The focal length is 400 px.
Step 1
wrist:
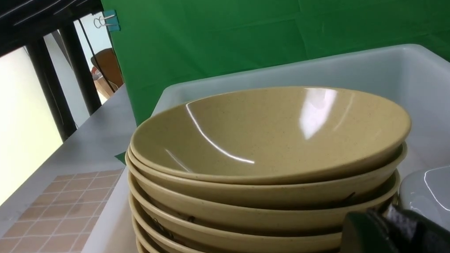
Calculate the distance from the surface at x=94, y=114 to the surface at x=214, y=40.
The distance is about 21.2 in.
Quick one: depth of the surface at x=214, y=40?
26.3 in from the camera.
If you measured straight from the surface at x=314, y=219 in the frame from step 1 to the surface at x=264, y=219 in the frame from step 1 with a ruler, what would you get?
Roughly 1.2 in.
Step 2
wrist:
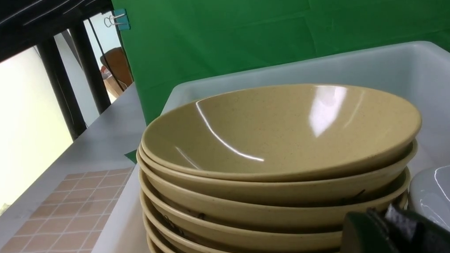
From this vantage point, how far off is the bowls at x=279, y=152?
15.6 in from the camera.
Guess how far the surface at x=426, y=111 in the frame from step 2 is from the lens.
I'd say 23.5 in.
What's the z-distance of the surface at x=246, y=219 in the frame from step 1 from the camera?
That's 9.1 in.
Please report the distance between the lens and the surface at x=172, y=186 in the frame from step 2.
Depth: 10.1 in.
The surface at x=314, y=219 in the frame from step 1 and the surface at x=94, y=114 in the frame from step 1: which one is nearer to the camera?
The surface at x=314, y=219 in the frame from step 1 is closer to the camera.
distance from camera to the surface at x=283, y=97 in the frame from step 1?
Maybe 16.4 in.
